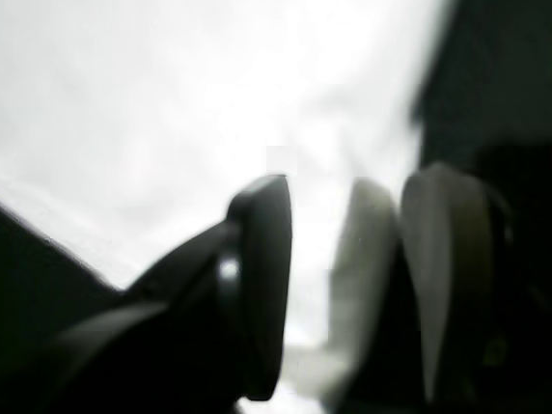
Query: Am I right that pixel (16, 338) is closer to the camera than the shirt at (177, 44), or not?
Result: no
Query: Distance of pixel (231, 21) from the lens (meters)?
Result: 0.201
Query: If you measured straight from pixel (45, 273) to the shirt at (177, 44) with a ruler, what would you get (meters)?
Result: 0.178
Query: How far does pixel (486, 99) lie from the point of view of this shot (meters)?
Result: 0.145
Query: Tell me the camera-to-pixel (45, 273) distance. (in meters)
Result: 0.332
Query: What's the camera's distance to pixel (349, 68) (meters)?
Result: 0.171
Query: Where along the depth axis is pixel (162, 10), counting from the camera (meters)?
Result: 0.223
